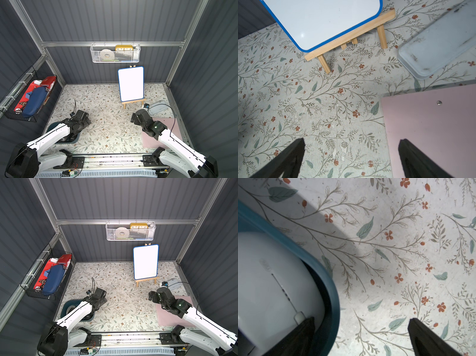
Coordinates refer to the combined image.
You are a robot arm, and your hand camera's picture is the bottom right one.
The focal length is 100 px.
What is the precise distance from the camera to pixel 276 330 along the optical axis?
0.077 m

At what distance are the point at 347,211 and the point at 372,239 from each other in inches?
1.97

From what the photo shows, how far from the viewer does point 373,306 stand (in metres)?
0.147

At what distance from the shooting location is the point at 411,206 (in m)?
0.150

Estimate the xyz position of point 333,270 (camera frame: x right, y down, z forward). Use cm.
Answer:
(-3.2, 0.5, 13.8)

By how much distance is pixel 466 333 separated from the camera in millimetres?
174

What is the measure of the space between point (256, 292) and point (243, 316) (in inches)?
0.62

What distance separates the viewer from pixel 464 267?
0.169 meters

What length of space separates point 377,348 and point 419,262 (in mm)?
141

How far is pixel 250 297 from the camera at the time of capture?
71 millimetres

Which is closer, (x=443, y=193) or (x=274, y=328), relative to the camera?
(x=274, y=328)

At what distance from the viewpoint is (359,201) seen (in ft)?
0.456

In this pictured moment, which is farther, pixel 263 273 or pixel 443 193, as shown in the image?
pixel 443 193

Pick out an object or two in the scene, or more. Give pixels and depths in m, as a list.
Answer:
- mouse [263,278]: 0.075 m

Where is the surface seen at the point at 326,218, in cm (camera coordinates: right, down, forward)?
(-4.0, -6.0, 13.4)

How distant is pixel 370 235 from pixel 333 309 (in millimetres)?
104

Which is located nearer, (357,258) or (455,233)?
(357,258)

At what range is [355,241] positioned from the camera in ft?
0.460
